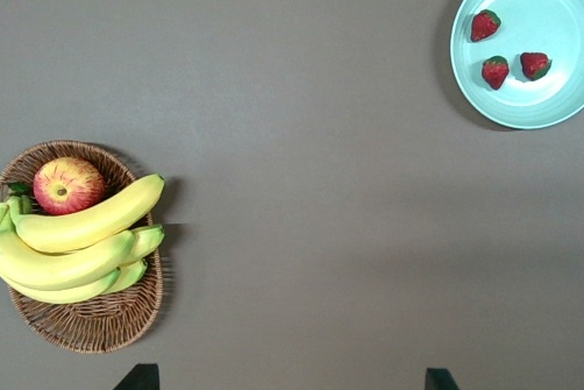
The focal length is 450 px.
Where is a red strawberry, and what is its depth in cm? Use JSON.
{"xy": [486, 22], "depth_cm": 52.4}
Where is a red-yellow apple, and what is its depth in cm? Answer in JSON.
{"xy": [68, 183], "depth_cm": 51.9}
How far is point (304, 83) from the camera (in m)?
0.565
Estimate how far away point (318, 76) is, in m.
0.564
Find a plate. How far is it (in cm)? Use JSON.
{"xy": [552, 5], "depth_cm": 54.6}
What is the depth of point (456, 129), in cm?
57.5
